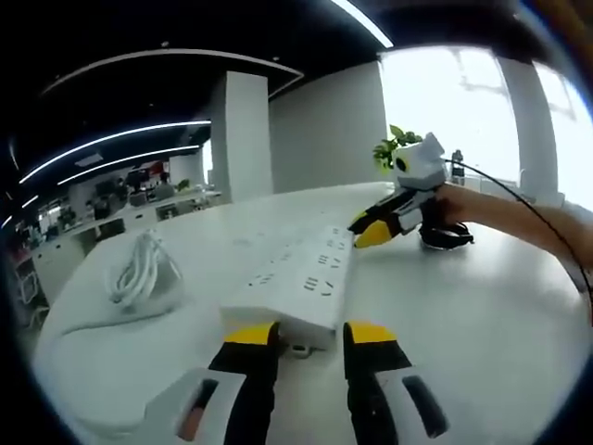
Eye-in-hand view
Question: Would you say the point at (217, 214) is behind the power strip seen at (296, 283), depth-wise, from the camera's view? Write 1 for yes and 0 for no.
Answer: 1

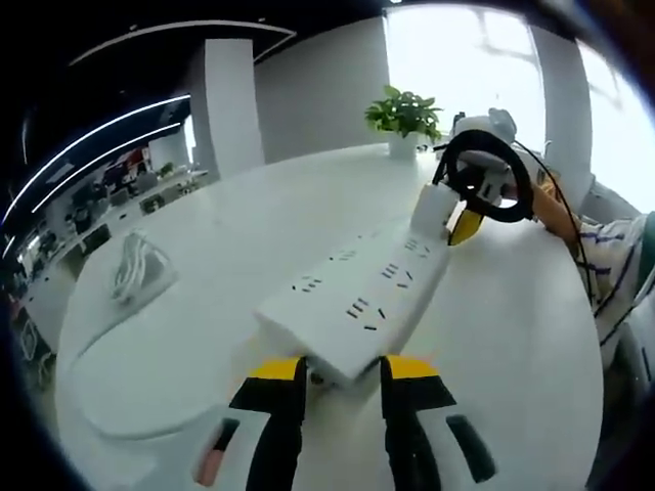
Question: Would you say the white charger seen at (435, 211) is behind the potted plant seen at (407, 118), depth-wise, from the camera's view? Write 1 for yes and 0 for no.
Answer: 0

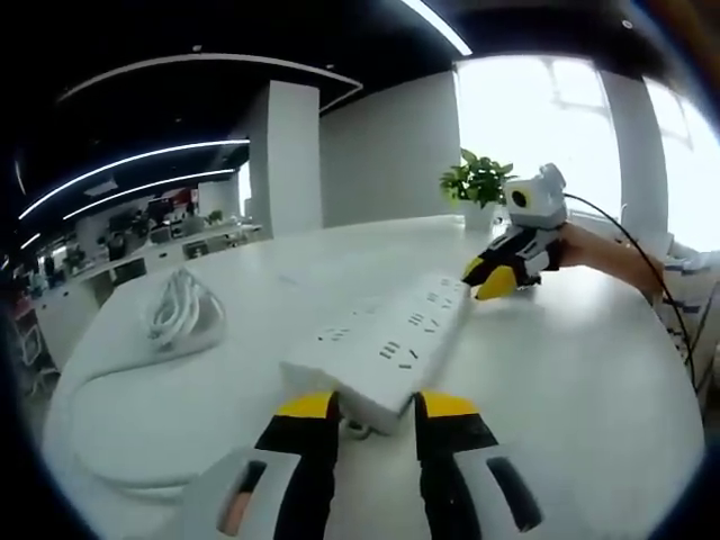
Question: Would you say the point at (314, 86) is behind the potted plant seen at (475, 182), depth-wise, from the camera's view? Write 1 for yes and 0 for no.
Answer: 1

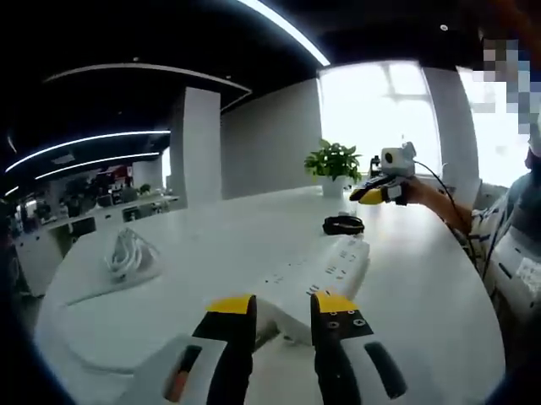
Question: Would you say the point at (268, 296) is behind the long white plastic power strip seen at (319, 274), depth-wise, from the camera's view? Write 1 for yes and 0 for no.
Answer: 0

